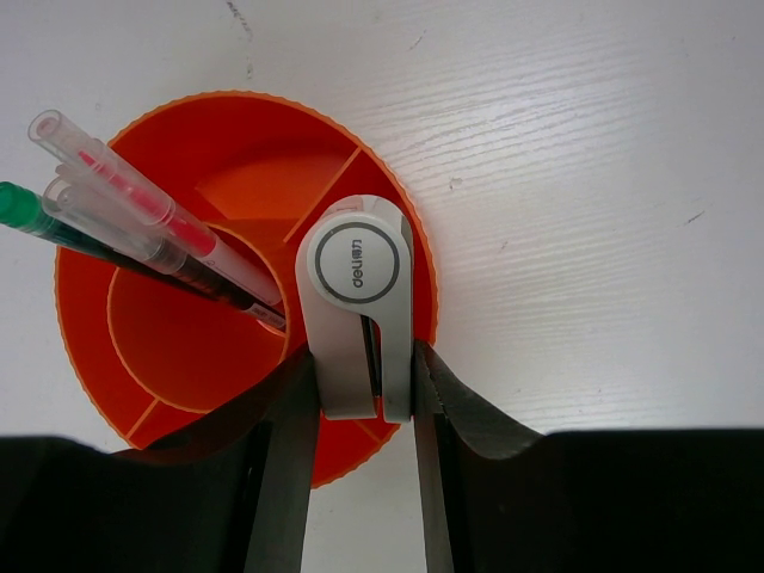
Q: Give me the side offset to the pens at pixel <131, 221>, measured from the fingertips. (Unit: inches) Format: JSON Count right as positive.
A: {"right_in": -2.2}
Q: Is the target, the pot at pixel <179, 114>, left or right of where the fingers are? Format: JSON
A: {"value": "left"}
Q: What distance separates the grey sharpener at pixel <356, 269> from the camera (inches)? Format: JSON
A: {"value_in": 4.4}
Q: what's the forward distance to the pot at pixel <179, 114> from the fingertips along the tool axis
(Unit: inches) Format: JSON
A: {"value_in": 2.9}
